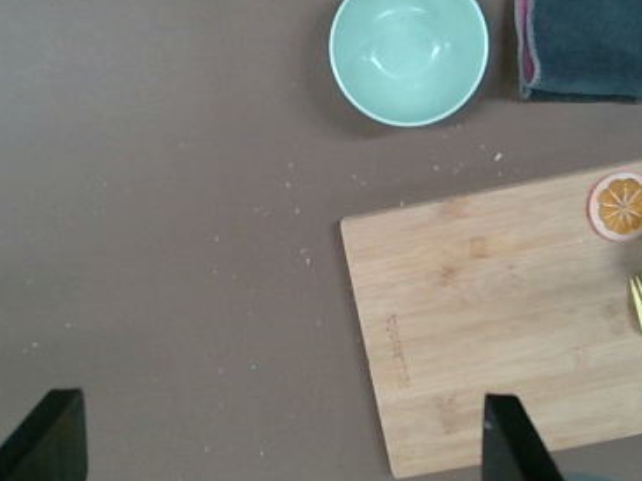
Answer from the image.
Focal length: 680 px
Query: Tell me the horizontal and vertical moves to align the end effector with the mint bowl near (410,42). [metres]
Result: 0.075 right, then 0.112 up
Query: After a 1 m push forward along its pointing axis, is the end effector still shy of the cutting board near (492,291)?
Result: nope
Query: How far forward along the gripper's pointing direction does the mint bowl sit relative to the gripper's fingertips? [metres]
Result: 0.398
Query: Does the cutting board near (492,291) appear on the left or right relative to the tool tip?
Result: right
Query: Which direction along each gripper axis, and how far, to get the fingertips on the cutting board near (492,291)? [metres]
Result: 0.147 right, then 0.094 down, then 0.396 forward
